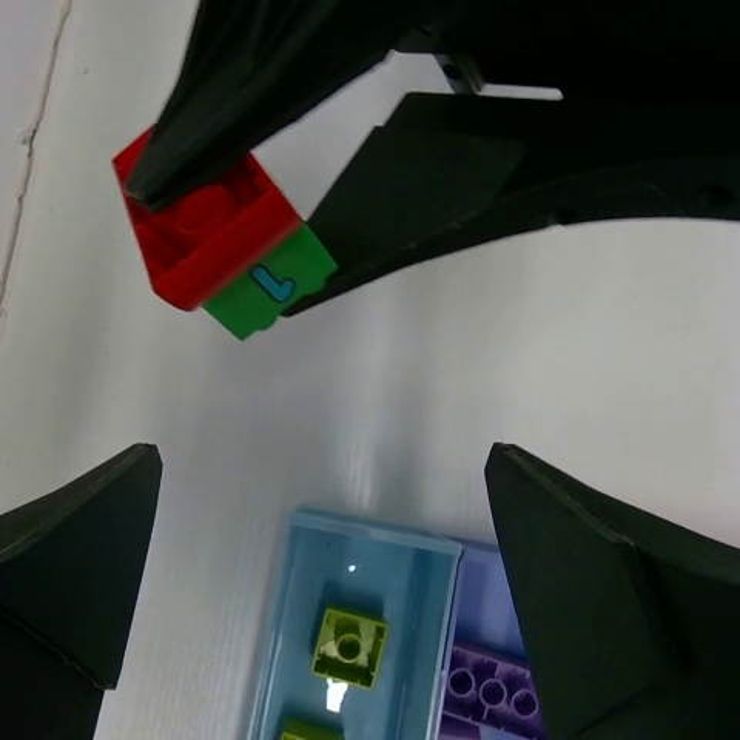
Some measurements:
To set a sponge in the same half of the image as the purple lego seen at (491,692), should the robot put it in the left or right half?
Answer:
Right.
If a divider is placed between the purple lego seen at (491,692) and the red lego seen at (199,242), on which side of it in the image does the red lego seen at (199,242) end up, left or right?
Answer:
Left.
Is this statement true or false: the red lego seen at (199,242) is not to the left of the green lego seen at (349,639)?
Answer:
False.
